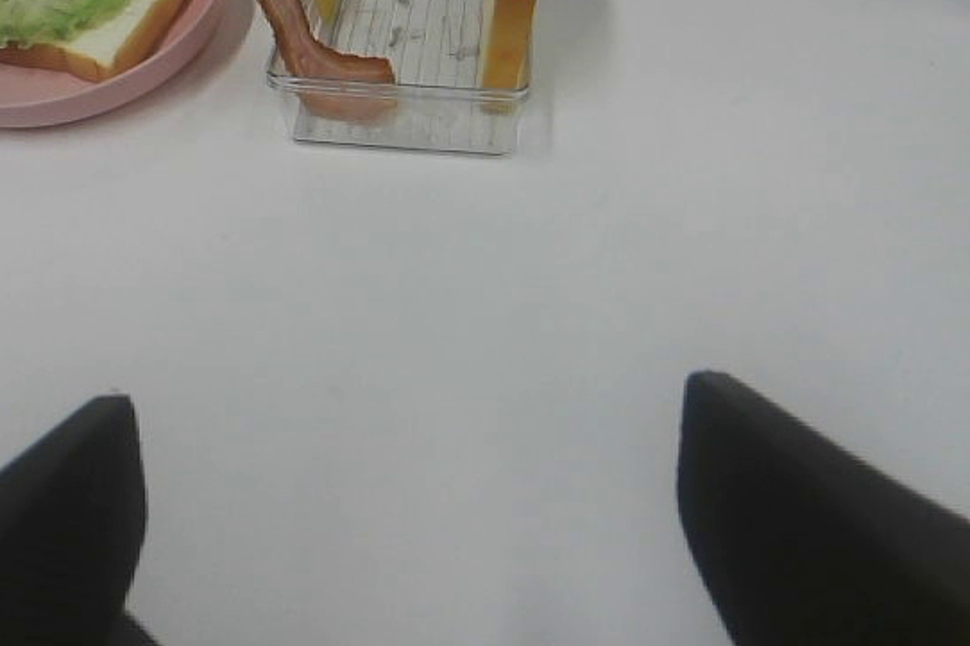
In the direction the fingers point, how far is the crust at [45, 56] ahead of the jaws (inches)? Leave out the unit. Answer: 15.8
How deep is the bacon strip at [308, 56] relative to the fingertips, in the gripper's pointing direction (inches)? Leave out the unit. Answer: 14.1
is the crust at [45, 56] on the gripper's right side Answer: No
